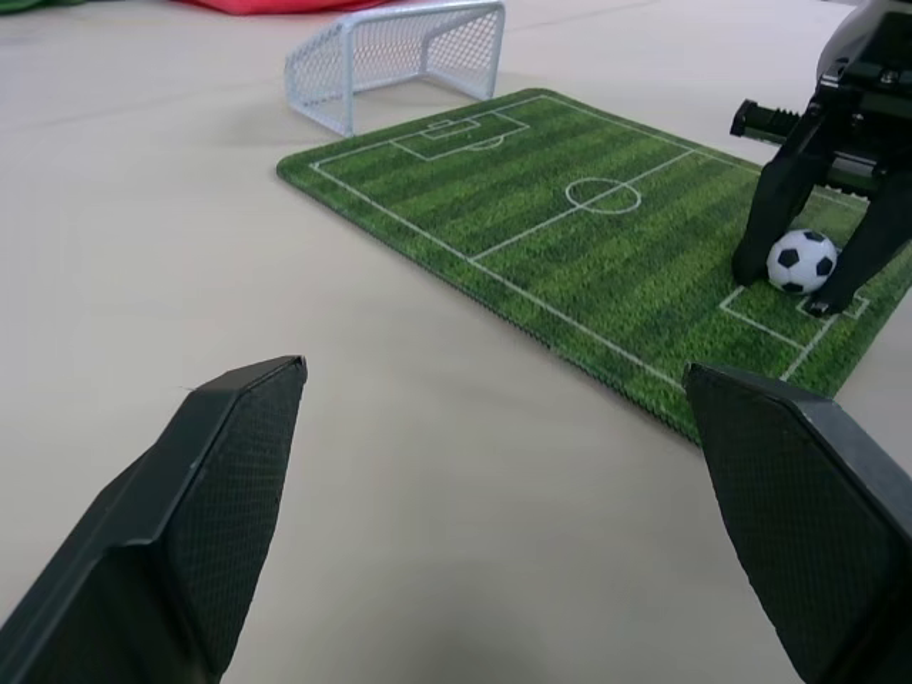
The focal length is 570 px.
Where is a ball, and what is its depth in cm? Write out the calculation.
Location: (801, 260)
Endpoints: (790, 290), (813, 232)
Span in the image = sqrt((813 - 790)^2 + (290 - 232)^2) = 62 px
Physical span: about 2.1 cm
Depth = focal length * physical span / span in the image = 570 * 2.1 / 62 = 19.3 cm
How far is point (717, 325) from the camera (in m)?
0.18
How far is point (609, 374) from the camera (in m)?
0.16
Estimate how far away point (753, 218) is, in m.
0.20
